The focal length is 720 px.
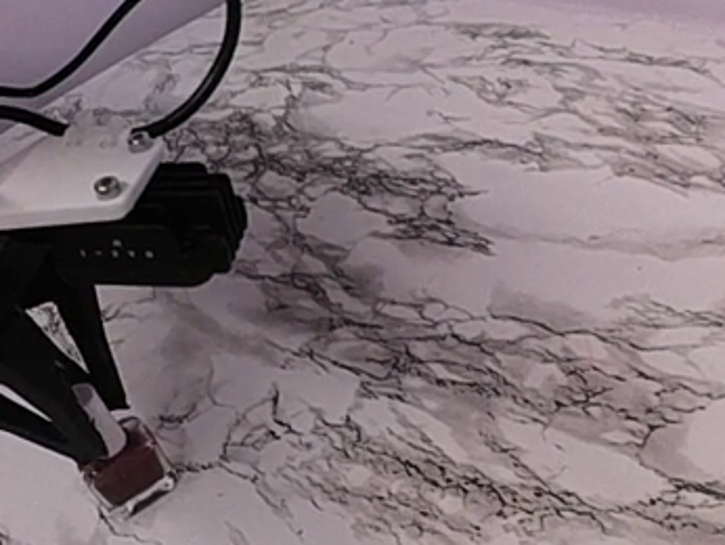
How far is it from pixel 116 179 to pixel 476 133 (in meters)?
0.329

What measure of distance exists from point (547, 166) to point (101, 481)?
30.7 cm

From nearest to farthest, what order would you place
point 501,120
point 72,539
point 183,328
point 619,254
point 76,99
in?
point 72,539, point 619,254, point 183,328, point 501,120, point 76,99

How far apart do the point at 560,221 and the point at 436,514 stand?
187 millimetres

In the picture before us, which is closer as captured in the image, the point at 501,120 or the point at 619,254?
the point at 619,254

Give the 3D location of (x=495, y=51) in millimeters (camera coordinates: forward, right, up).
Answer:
(570, 111, 180)

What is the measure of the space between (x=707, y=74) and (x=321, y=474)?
0.400 m

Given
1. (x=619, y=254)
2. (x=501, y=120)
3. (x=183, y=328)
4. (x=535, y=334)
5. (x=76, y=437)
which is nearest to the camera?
(x=76, y=437)

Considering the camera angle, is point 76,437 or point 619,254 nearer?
point 76,437

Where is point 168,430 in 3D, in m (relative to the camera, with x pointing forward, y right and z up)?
(0.327, -0.091, -0.075)

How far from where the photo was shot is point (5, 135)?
674mm

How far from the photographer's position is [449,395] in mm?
313

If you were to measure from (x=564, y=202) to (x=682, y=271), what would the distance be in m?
0.086

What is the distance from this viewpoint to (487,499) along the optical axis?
0.882ft

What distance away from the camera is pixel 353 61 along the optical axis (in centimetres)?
60.6

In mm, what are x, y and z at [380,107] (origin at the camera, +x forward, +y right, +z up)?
(529, 14, 122)

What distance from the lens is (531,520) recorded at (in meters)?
0.258

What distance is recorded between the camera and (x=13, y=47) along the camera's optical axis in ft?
2.371

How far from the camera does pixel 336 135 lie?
1.677 ft

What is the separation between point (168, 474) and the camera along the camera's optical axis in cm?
29.8

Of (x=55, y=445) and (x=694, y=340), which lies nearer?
(x=55, y=445)

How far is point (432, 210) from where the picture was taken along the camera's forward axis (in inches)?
16.43

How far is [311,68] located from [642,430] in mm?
446
